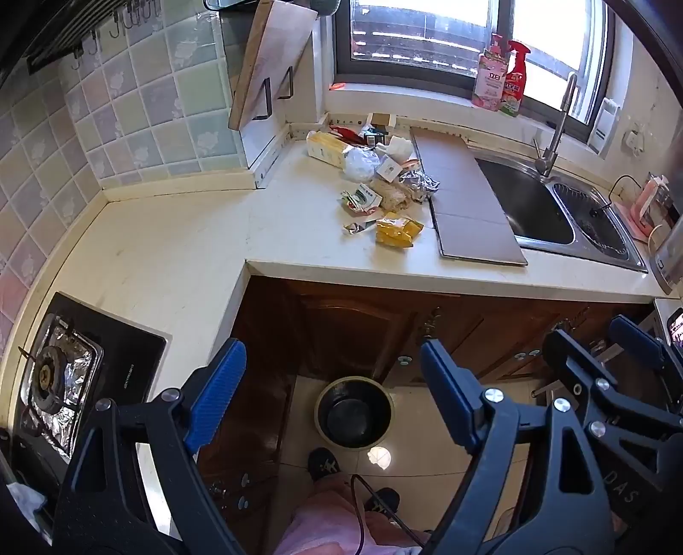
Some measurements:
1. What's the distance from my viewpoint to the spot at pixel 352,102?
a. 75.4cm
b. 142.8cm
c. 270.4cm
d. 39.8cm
a
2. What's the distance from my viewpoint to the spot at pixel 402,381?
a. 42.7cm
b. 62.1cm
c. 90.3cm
c
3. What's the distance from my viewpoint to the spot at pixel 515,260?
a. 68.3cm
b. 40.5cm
b
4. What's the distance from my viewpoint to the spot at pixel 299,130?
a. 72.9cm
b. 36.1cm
a
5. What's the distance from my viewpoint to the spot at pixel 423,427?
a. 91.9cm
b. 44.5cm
a
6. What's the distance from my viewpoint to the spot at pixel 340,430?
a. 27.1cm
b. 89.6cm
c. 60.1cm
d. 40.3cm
b
